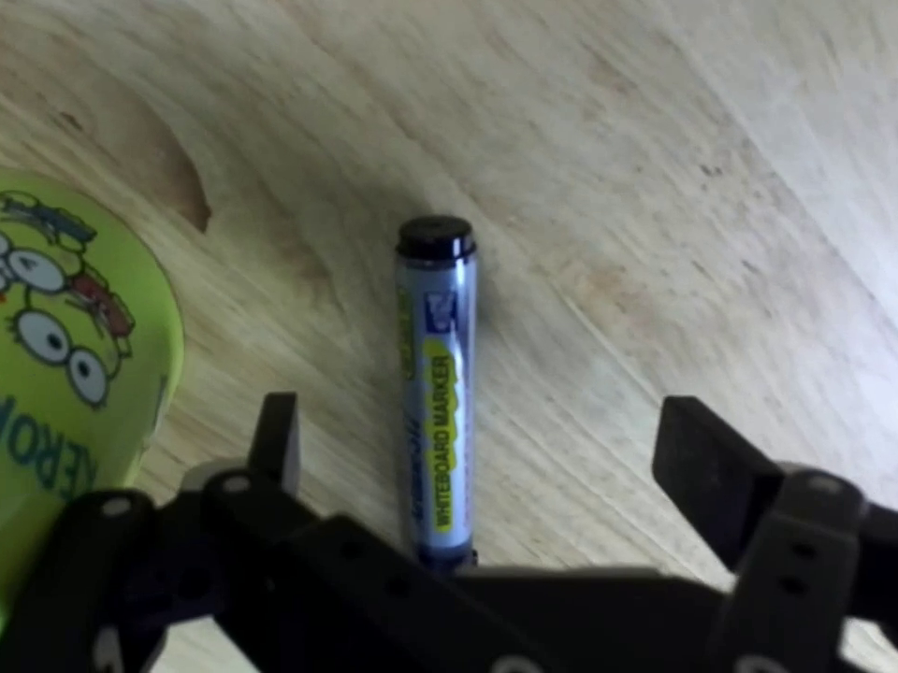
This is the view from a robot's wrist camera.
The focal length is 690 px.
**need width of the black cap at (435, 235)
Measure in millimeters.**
16 mm

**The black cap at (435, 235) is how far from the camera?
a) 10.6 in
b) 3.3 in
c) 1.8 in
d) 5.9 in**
d

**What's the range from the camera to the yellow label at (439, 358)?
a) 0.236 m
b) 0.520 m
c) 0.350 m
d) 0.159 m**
d

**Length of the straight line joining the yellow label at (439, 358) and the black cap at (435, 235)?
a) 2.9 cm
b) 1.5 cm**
a

